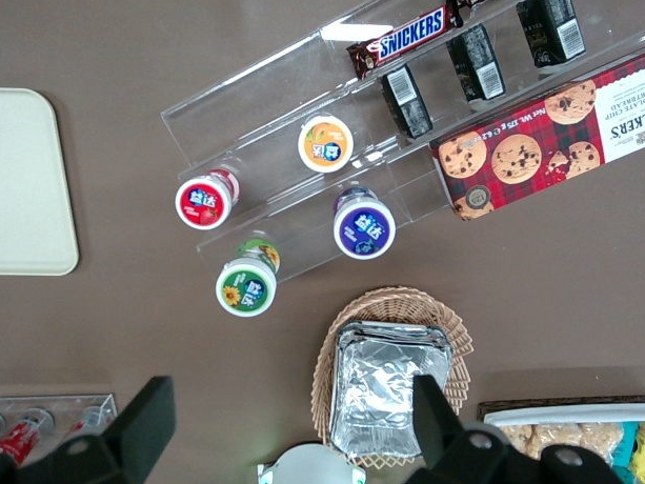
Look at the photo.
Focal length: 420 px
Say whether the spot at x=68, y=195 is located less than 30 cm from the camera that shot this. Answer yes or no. No
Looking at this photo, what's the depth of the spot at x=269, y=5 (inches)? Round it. 20 in
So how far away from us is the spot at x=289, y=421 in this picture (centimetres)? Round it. 69 cm
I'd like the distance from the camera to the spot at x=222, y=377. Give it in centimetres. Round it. 66 cm
